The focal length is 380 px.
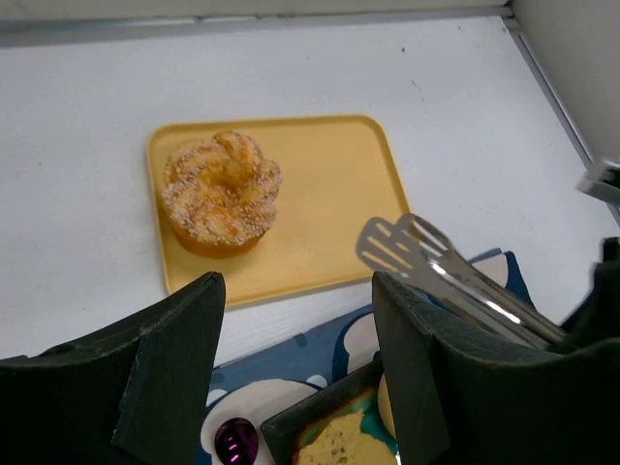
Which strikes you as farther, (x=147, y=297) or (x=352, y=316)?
(x=352, y=316)

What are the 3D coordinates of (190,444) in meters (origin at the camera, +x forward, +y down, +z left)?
(0.105, 0.058, 0.034)

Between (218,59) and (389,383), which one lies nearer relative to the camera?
(389,383)

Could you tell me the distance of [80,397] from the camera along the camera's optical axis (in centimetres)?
5.6

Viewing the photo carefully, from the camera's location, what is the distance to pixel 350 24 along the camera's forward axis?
1.911 feet

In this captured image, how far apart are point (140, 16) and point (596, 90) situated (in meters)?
0.737

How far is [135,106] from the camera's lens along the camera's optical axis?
44.1 centimetres

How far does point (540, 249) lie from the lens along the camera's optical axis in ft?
1.796

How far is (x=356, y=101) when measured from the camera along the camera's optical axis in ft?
1.762

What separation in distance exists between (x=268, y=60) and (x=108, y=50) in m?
0.199

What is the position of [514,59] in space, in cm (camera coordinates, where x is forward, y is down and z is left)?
(67.2, -32.0, -36.2)

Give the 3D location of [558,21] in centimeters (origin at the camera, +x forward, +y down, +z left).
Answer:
(68.3, -39.3, -44.7)

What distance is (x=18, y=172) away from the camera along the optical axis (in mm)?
384

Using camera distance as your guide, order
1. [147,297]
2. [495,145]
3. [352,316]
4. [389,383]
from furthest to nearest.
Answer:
1. [495,145]
2. [352,316]
3. [147,297]
4. [389,383]

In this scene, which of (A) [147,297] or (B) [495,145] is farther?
(B) [495,145]

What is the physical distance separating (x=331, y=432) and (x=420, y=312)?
0.302m

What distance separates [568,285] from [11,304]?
67.6 centimetres

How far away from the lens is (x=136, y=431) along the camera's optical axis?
7.3 cm

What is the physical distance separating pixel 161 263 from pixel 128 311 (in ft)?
0.184

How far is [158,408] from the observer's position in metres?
0.084

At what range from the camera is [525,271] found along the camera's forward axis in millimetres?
526

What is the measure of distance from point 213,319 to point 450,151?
51.4cm

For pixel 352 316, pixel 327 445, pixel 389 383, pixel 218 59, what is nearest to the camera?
pixel 389 383
